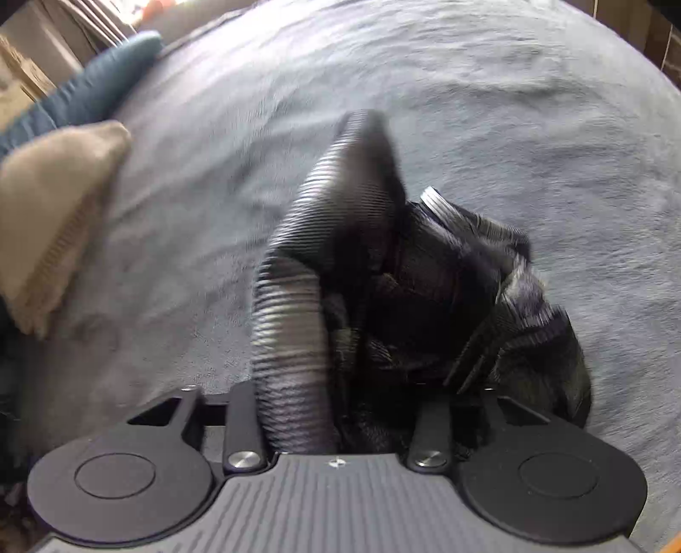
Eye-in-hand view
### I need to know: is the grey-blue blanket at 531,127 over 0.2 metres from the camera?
Yes.

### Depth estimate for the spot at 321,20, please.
0.533 metres.

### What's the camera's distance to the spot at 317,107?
0.385 metres.

